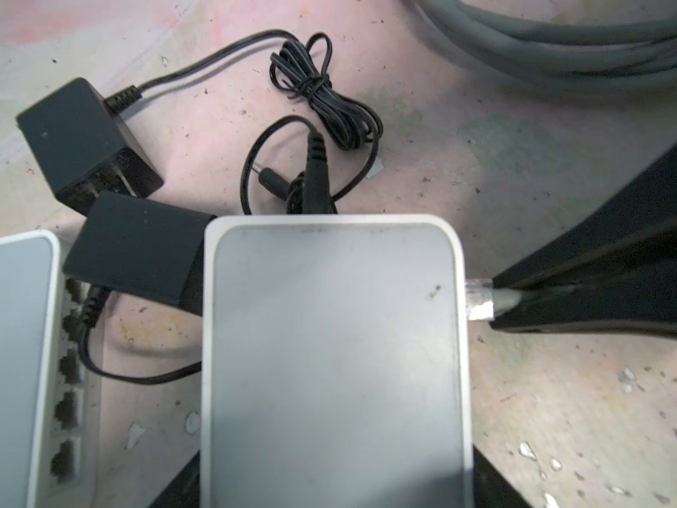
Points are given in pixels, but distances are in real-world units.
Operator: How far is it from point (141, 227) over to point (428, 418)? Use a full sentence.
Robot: The vector from point (141, 227) to point (428, 418) has a length of 11.6 cm.
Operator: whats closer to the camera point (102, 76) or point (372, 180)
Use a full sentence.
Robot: Of the two, point (102, 76) and point (372, 180), the one nearest the camera is point (372, 180).
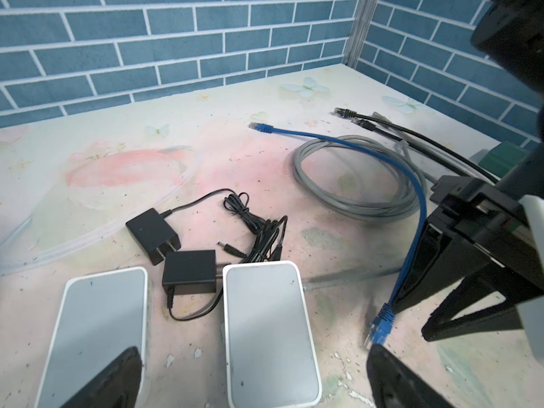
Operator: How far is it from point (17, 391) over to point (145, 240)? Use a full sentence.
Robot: The vector from point (17, 391) to point (145, 240) has a length of 14.1 cm.
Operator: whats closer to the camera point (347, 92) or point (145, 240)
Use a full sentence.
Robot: Of the two, point (347, 92) and point (145, 240), the one nearest the camera is point (145, 240).
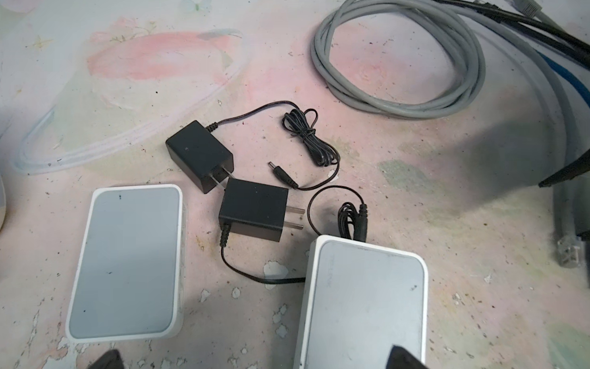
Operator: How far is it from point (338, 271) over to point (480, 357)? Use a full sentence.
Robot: The vector from point (338, 271) to point (480, 357) has a length of 12.0 cm.
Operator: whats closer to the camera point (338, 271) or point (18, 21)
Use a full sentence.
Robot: Of the two, point (338, 271) and point (18, 21), the one nearest the camera is point (338, 271).
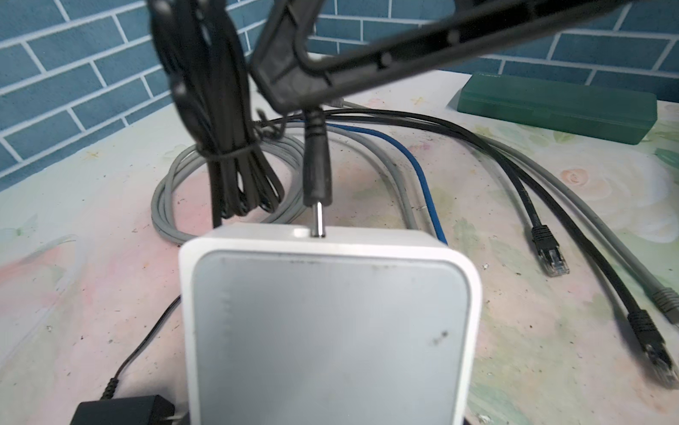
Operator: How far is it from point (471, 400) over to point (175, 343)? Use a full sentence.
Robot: The vector from point (471, 400) to point (175, 343) has a length of 21.1 cm.
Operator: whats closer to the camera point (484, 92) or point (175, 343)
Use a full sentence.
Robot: Of the two, point (484, 92) and point (175, 343), the one nearest the camera is point (175, 343).
